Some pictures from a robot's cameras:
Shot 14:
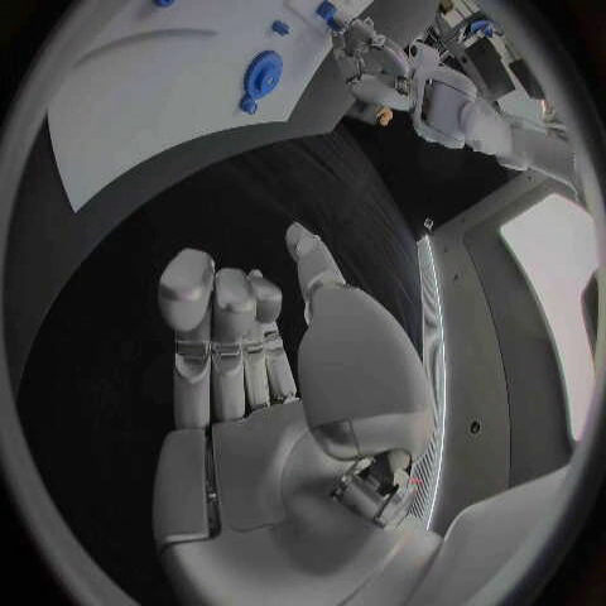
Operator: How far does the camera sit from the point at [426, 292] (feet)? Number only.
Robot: 6.7
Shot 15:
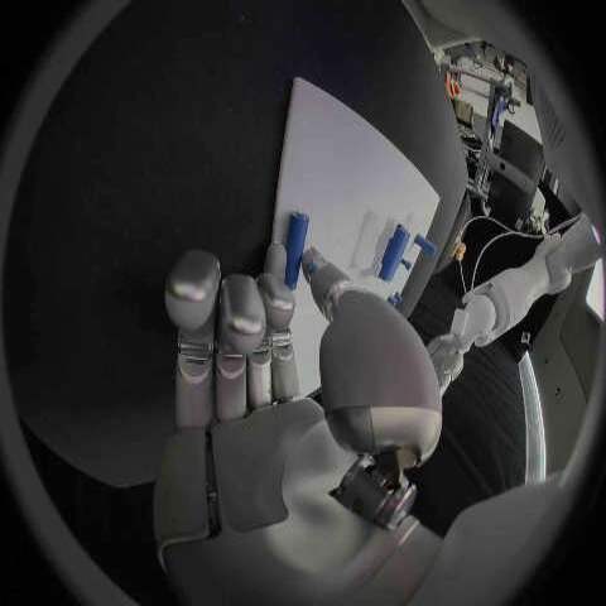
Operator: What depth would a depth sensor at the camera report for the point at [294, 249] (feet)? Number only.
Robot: 0.4
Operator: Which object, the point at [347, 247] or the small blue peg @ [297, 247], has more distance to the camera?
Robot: point at [347, 247]
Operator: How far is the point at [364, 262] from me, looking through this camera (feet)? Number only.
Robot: 0.7
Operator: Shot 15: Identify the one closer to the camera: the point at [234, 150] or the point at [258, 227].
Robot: point at [234, 150]
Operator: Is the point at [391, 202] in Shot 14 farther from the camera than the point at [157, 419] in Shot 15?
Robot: Yes.
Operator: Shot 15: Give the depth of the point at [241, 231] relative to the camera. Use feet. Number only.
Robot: 0.4
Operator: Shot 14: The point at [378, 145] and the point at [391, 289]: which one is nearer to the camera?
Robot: point at [391, 289]
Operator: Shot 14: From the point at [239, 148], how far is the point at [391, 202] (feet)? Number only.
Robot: 8.9
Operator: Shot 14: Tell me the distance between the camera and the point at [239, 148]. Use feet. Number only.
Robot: 0.9
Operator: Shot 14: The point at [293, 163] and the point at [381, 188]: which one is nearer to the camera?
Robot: point at [293, 163]
